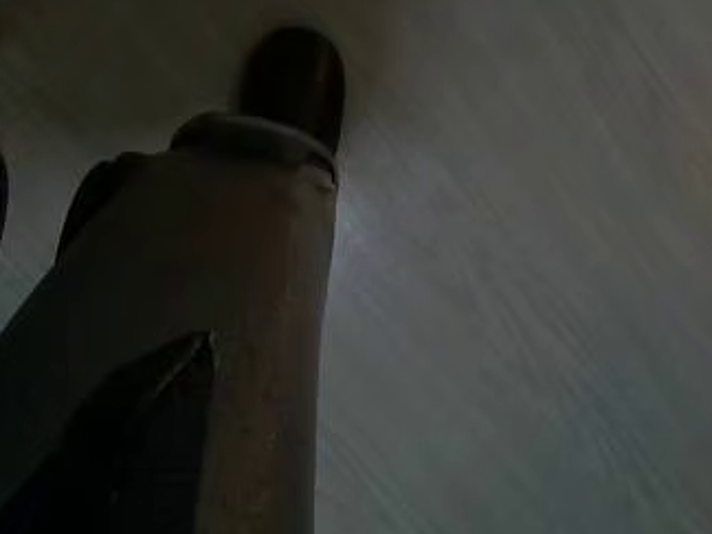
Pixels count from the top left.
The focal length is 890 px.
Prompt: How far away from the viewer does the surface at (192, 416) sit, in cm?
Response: 10.7

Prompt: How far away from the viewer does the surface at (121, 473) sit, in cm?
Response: 8.5

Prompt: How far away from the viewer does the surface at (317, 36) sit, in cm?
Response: 57.4

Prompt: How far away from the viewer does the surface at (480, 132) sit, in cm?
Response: 60.4

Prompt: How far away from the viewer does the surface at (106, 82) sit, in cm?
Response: 57.6

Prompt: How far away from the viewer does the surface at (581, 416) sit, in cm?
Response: 66.9

